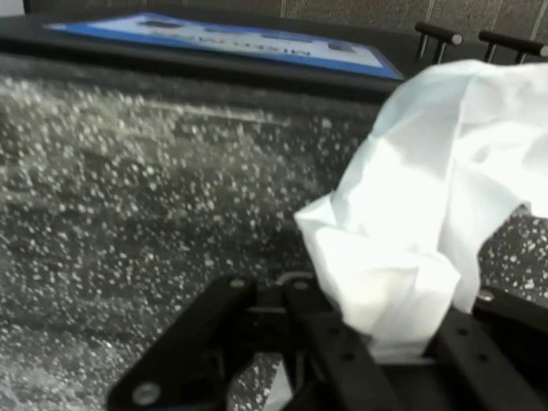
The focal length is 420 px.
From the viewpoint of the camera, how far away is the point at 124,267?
0.615 ft

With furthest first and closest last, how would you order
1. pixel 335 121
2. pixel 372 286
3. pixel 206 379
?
pixel 335 121 > pixel 372 286 > pixel 206 379

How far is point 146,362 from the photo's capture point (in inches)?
3.74

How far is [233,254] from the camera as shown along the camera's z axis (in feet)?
0.587

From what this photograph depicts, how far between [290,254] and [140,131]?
77 mm

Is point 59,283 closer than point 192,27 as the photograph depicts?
Yes

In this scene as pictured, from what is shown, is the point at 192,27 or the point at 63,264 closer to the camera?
the point at 63,264

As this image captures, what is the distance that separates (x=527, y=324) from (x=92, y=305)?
179 millimetres

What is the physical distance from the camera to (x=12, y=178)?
0.171 metres

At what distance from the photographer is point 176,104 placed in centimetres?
15.3

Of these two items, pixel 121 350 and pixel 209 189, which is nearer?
pixel 121 350

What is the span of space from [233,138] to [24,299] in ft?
0.439

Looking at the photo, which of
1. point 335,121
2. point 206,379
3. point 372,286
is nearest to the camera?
point 206,379

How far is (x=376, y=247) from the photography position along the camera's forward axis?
11.6 centimetres

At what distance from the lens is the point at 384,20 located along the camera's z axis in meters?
0.899

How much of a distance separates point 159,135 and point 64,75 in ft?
0.144

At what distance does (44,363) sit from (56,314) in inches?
1.49

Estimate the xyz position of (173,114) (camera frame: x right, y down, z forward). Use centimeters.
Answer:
(-3.7, -3.3, 15.3)

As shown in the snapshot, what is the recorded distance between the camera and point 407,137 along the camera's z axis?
12.2cm

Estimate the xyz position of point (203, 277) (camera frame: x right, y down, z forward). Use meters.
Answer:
(-0.031, 0.032, 0.186)

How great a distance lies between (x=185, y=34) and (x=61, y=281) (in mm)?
297

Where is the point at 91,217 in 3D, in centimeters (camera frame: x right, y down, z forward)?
(-7.7, 0.5, 17.6)

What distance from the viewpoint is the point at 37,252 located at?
18.7cm
